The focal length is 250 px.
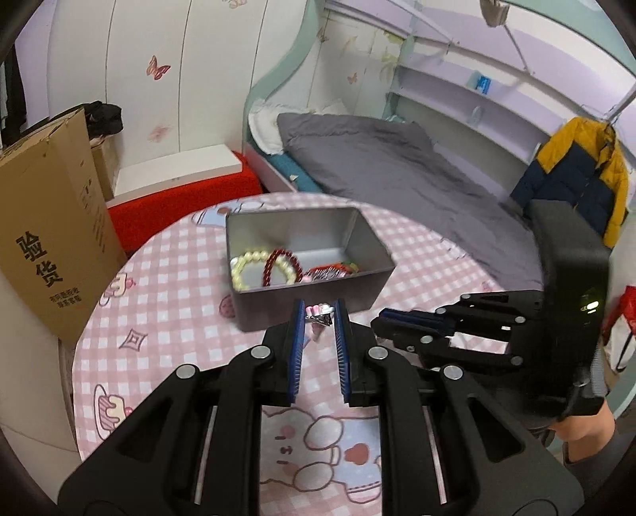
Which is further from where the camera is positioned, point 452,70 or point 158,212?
point 452,70

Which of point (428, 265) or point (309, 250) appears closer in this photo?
point (309, 250)

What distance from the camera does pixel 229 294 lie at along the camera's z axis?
0.765 feet

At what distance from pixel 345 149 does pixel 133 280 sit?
1050 millimetres

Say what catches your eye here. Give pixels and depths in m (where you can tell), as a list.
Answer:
- dark red bead bracelet [272, 261]
- white slab [177, 170]: 0.967 m
- cream bead bracelet [243, 264]
- grey metal tin [360, 234]: 0.268 m
- grey cover [390, 167]: 1.044 m
- tall cardboard box [52, 222]

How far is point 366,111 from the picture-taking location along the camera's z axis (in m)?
1.635

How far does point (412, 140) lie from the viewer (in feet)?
4.582

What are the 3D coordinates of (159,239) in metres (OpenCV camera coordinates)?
(-0.202, -0.007, 0.263)

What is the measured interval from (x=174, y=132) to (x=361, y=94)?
49.78 inches

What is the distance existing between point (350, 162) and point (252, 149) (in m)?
0.566

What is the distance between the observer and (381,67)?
141.4 centimetres

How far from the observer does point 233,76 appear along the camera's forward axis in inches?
39.44

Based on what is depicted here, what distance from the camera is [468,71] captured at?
3.521 ft

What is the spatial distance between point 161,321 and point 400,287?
267 millimetres

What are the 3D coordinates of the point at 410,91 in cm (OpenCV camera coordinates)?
(69.4, -116.5, 151.2)

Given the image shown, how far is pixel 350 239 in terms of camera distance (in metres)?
0.292

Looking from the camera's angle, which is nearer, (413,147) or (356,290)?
(356,290)

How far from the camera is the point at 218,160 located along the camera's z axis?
3.527ft
